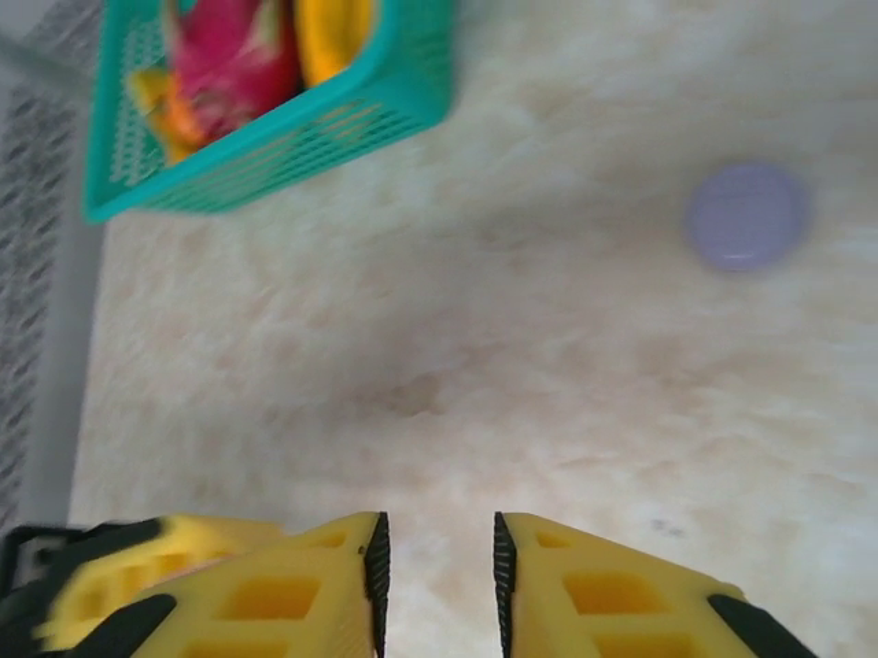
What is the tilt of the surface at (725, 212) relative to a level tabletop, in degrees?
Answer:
3
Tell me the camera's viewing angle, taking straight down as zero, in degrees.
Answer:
37
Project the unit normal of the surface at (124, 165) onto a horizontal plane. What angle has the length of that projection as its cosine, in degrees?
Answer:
14
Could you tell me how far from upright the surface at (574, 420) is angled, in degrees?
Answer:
90
